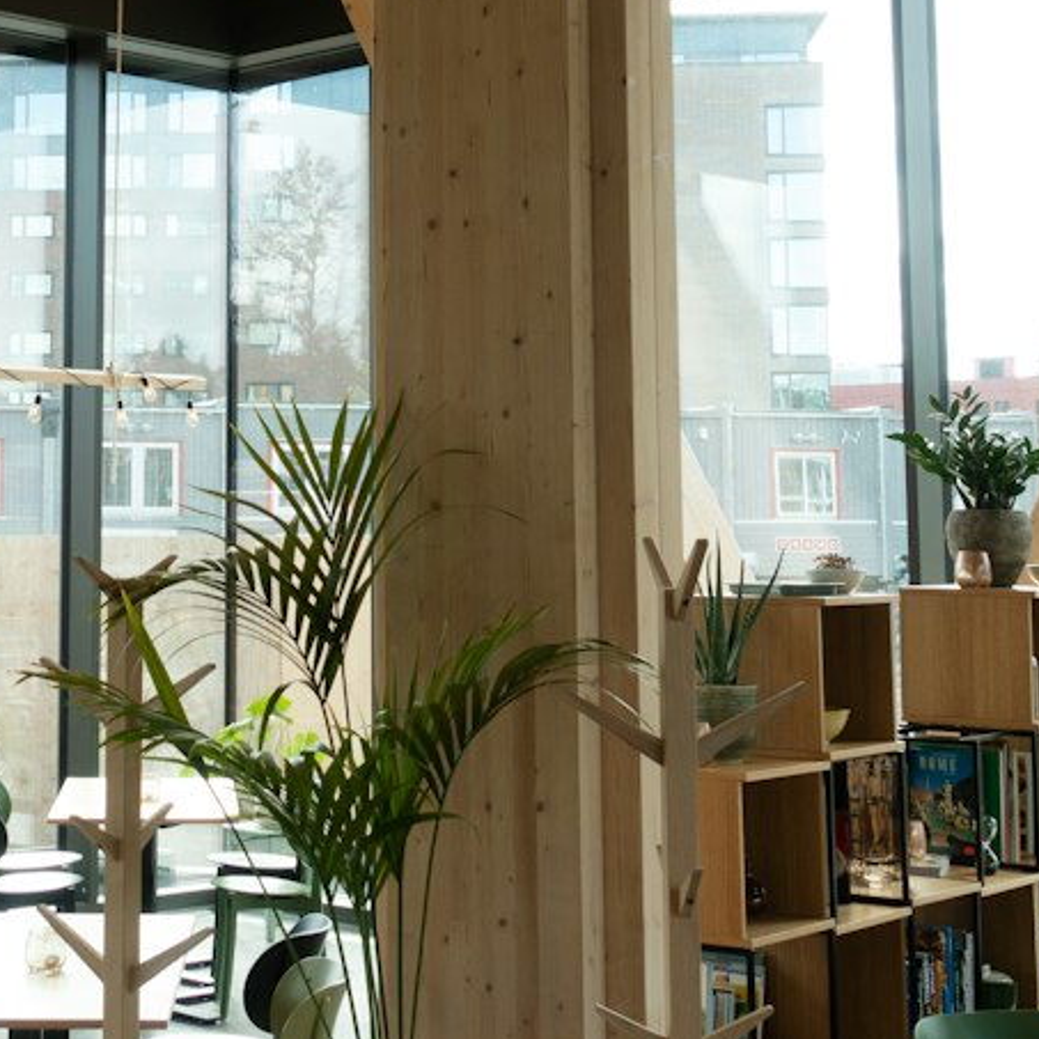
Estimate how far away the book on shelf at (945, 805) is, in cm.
639.8
